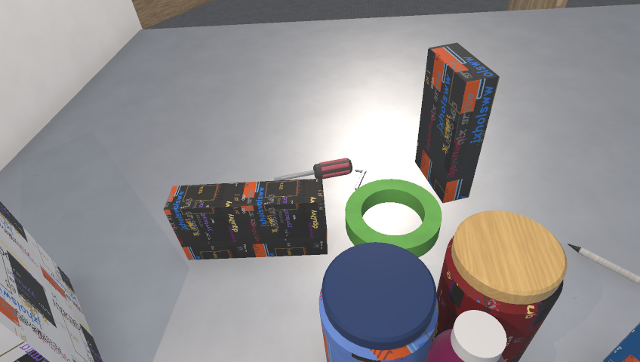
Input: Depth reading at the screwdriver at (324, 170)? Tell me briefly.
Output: 22 inches.
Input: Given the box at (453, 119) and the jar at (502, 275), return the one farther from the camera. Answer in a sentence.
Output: That's the box.
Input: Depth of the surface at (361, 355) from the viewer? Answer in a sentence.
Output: I'd estimate 10 inches.
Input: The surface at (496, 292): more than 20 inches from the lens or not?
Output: Nope
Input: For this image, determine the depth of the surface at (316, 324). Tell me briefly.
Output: 16 inches, roughly.
